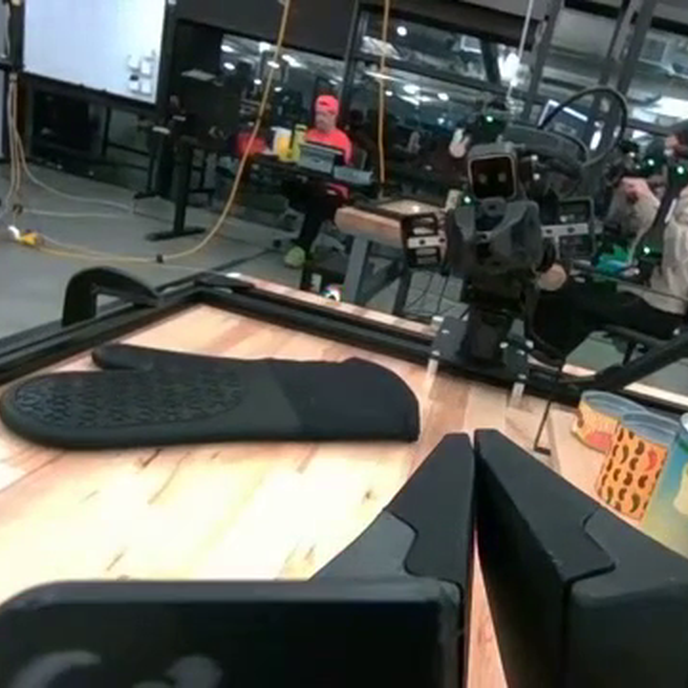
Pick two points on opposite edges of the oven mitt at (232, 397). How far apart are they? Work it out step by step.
Real size ≈ 34.0 cm
Edges: (0, 397), (415, 397)
Size in pixels = 415 − 0 = 415 px
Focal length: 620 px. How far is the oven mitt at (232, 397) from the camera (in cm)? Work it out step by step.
Depth = focal length × real size ÷ size in pixels = 620 × 34.0 ÷ 415 = 50.8 cm
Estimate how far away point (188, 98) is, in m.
3.775
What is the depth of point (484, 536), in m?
0.090
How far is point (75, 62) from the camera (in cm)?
287.6
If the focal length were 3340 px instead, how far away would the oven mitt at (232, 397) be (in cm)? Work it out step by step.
Depth = focal length × real size ÷ size in pixels = 3340 × 34.0 ÷ 415 = 273.6 cm
